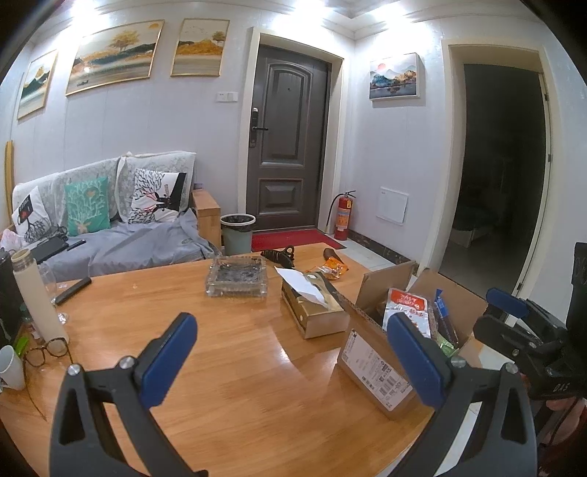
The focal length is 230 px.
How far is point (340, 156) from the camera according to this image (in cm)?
213.9

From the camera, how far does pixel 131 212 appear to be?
1.22m

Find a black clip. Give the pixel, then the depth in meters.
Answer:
(280, 255), 0.661 meters

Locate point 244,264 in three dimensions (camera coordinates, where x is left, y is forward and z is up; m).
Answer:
(0.131, 0.608, -0.044)

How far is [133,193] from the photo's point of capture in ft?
3.99

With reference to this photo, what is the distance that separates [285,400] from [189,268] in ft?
1.53

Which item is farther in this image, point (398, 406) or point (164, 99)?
point (164, 99)

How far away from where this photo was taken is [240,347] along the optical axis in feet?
1.20

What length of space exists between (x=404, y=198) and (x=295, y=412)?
5.929ft

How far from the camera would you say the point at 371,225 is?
204.0 cm

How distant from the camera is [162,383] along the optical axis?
0.07m

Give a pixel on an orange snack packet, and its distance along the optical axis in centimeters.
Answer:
[332,268], 63.9 centimeters

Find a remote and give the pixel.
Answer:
(73, 290)

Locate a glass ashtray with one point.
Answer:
(236, 275)

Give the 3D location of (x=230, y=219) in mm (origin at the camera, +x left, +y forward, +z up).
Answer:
(479, 1699, 222)

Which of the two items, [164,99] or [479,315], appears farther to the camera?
[164,99]

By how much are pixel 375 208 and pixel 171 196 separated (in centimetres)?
170.4

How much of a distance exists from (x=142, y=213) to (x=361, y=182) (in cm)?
190.4

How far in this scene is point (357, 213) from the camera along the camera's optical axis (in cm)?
218.0

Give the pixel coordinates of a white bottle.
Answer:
[36,293]

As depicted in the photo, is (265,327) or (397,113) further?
(397,113)

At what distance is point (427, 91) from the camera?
1193 millimetres

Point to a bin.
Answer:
(238, 233)
